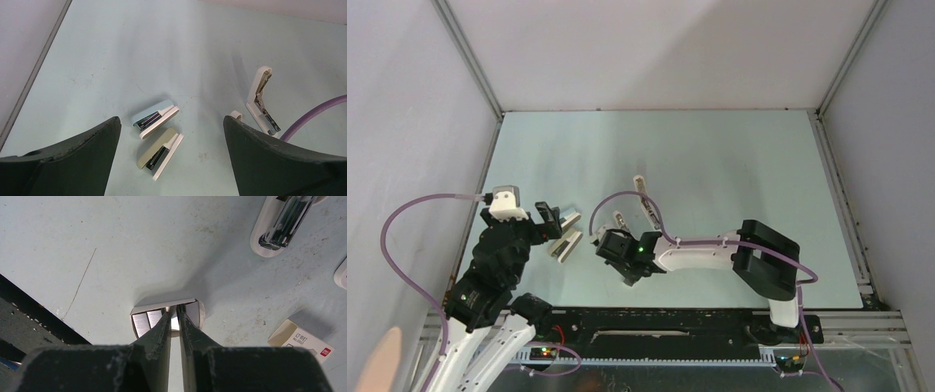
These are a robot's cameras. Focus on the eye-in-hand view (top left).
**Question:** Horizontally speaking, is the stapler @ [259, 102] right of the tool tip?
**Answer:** Yes

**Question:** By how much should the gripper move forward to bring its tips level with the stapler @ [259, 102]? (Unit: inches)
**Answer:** 6.9

